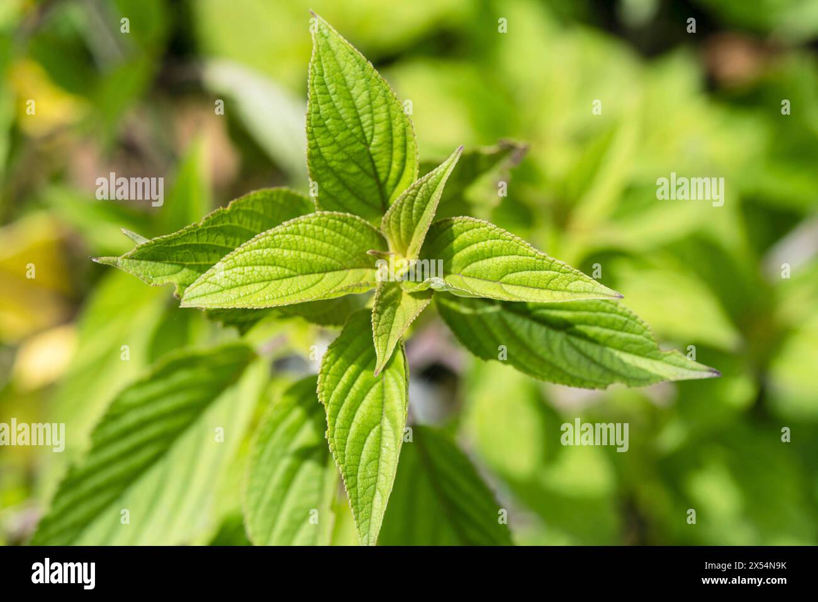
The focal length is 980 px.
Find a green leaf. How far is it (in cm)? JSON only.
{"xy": [567, 342], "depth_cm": 23.9}
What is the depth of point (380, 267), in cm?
24.1
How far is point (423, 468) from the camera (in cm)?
27.7
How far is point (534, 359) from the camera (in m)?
0.24
